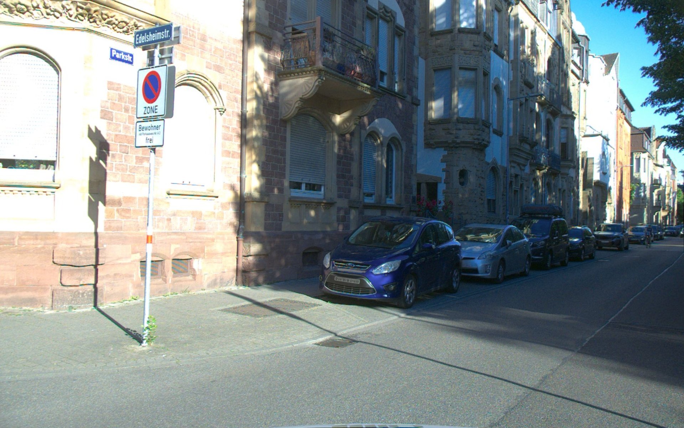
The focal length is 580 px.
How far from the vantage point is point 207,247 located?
11331 mm

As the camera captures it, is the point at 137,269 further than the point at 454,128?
No

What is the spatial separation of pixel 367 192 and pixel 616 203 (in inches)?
1990

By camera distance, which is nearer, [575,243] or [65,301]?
[65,301]

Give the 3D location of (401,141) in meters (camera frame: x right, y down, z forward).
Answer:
(1.73, -2.11, 18.55)

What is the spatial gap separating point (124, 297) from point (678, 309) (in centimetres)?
1055

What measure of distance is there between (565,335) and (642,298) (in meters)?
5.78

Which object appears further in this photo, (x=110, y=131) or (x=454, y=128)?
(x=454, y=128)

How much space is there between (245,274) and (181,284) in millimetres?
1596

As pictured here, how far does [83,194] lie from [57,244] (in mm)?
832

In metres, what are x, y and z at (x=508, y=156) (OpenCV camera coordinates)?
(7.80, -2.49, 27.87)

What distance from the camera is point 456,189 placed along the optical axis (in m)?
24.3

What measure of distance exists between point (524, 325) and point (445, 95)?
16.5m

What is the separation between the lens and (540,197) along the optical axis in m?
34.0

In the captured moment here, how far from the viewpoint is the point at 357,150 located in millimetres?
15753

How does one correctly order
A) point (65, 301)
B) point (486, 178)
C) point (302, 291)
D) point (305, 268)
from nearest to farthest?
point (65, 301)
point (302, 291)
point (305, 268)
point (486, 178)

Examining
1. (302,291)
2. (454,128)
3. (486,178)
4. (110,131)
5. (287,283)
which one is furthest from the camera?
(486,178)

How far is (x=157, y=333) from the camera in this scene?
7.69 metres

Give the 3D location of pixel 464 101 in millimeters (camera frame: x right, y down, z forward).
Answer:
(4941, -4396, 24287)

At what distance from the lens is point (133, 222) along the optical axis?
9943 millimetres

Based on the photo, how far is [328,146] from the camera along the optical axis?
48.7 feet

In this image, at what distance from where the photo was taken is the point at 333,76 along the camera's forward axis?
12591 millimetres

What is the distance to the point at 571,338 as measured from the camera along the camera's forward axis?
26.8 ft
